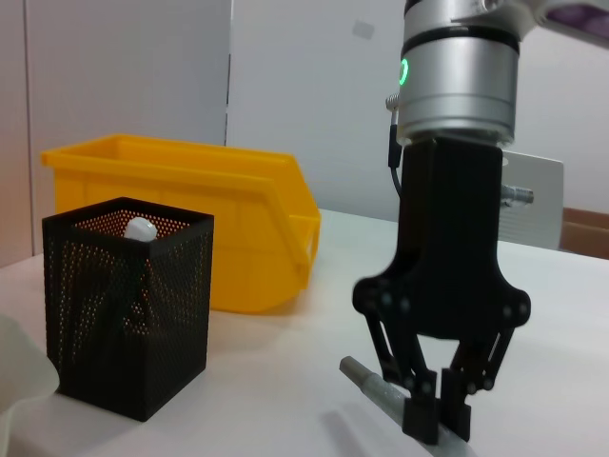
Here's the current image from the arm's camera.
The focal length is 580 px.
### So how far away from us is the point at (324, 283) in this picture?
23.1in

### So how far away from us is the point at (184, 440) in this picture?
13.0in

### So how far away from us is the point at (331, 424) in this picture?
14.1in

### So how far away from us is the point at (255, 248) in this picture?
18.4in

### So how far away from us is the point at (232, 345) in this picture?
17.4in

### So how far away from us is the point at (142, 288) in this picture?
12.5in

